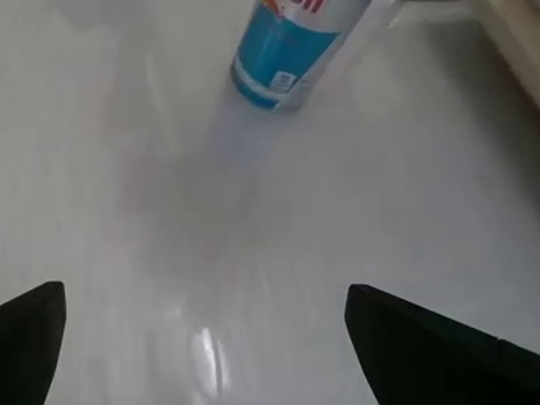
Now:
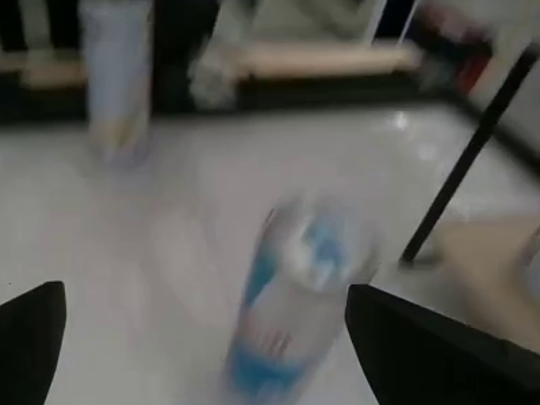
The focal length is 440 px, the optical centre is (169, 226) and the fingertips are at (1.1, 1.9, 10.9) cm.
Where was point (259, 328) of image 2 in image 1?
out of view
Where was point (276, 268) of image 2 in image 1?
out of view
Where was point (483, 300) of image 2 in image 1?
[494, 16]
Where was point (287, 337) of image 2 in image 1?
out of view
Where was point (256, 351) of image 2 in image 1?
[288, 5]
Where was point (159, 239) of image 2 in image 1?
out of view
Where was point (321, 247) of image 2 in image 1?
out of view
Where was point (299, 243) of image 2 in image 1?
out of view
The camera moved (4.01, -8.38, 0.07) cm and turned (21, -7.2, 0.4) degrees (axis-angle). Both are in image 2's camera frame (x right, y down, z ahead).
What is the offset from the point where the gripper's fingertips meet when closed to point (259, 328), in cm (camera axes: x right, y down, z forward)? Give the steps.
Same point in image 1: out of view, so can't triangulate
Depth by eye ≈ 22.2 cm
Right of the camera = (x - centre x) * depth / focal length = (259 - 169) * 22.2 / 440 = 4.5 cm
Down from the camera = (y - centre y) * depth / focal length = (328 - 226) * 22.2 / 440 = 5.1 cm
From the fingertips = (right, down, depth) - fingertips = (4.5, 5.1, 22.2) - (1.1, 1.9, 10.9) = (3.4, 3.2, 11.3) cm
Between the fingers? no
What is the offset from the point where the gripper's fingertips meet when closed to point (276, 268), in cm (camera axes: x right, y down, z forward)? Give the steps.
Same point in image 1: out of view, so can't triangulate
Depth by eye ≈ 19.4 cm
Right of the camera = (x - centre x) * depth / focal length = (276 - 169) * 19.4 / 440 = 4.7 cm
Down from the camera = (y - centre y) * depth / focal length = (268 - 226) * 19.4 / 440 = 1.9 cm
From the fingertips = (right, down, depth) - fingertips = (4.7, 1.9, 19.4) - (1.1, 1.9, 10.9) = (3.6, 0.0, 8.5) cm
Between the fingers? no
